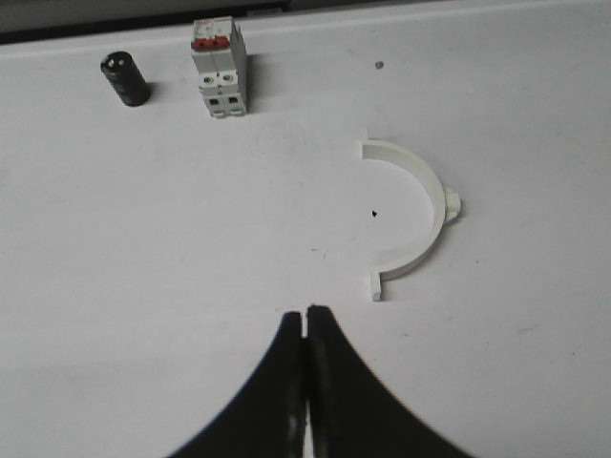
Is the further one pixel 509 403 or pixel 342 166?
pixel 342 166

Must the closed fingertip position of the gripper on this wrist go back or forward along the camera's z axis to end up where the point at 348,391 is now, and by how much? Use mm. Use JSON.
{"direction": "back", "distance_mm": 40}

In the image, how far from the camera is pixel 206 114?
45.7 cm

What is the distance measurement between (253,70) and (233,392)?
309 millimetres

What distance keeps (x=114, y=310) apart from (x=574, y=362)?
0.34 meters

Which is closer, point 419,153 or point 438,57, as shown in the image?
point 419,153

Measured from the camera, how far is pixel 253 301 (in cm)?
36.3

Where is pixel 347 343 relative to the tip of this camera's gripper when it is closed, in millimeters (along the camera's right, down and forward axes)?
(6, -7, -22)

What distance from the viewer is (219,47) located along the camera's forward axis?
0.40m

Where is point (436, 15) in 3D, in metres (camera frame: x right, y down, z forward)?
(0.138, -0.208, 0.486)

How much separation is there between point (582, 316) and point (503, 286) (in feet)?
0.18

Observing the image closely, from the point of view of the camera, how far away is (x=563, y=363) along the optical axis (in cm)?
32.0

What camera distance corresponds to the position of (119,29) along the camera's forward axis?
0.53m

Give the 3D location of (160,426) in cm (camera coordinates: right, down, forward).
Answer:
(-9.8, 14.4, 32.7)

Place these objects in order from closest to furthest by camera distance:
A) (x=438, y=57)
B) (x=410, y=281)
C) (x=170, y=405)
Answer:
(x=170, y=405)
(x=410, y=281)
(x=438, y=57)

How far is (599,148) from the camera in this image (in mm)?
396

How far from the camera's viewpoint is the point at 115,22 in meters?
0.52

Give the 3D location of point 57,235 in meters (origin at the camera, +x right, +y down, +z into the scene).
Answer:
(-0.211, 0.015, 0.409)

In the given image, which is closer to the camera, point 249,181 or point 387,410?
point 387,410

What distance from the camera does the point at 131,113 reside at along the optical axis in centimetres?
46.7

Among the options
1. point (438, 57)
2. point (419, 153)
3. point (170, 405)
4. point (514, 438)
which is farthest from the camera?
point (438, 57)

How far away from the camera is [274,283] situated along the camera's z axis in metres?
0.37

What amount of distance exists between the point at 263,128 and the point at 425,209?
16.7 centimetres

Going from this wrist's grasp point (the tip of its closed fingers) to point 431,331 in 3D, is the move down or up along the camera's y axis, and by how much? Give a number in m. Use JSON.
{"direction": "down", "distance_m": 0.050}

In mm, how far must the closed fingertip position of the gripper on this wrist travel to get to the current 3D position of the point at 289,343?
24

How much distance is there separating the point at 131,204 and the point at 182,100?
0.12 metres

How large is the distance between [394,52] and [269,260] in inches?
9.76
